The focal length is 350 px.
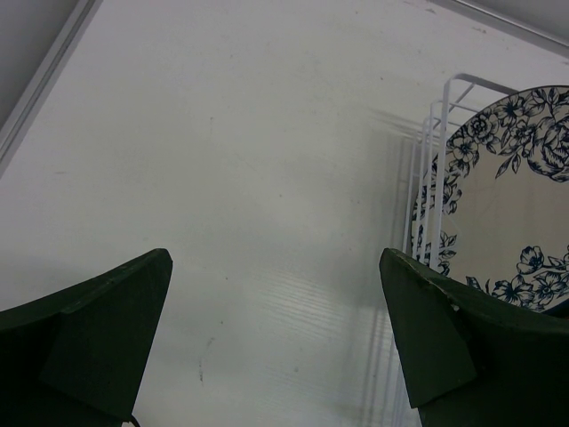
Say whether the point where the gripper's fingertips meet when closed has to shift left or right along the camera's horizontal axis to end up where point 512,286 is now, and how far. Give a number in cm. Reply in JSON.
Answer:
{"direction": "right", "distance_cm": 19.0}

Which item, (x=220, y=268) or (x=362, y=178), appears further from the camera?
(x=362, y=178)

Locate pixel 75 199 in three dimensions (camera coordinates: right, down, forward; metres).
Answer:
(-0.222, -0.020, 0.361)

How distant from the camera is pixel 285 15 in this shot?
46.3 centimetres

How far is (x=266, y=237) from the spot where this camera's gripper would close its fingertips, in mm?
236

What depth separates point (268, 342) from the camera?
358mm

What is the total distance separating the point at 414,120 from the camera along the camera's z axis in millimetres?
457

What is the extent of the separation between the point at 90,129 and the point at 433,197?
0.393 metres

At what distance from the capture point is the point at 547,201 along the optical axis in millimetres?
273

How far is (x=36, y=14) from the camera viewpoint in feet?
1.321

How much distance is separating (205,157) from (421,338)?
1.108 feet

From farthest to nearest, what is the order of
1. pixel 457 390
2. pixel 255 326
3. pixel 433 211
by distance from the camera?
pixel 433 211 > pixel 255 326 > pixel 457 390

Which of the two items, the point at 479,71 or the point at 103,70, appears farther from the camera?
the point at 479,71

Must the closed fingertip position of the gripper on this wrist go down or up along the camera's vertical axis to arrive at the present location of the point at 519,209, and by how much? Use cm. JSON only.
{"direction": "up", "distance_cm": 2.4}

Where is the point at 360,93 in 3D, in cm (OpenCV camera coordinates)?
(9.6, -16.3, 45.2)

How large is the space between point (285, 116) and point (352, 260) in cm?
19.1

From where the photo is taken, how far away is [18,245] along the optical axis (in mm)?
341

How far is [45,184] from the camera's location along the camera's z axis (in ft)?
1.180

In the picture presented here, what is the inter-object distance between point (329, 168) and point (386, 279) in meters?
0.291

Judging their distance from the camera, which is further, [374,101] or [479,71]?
[479,71]

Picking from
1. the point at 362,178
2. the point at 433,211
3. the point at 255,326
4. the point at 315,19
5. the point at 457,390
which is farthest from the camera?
the point at 315,19

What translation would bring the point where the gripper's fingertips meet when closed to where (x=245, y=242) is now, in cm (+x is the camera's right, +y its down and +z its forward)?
(-3.9, 1.0, 23.0)

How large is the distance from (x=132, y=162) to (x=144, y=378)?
0.224m

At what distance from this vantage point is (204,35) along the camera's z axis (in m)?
0.435

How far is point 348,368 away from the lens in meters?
0.365

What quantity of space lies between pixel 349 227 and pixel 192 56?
0.928 ft

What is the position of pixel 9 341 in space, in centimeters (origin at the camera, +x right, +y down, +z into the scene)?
(-5.1, 2.3, 6.4)
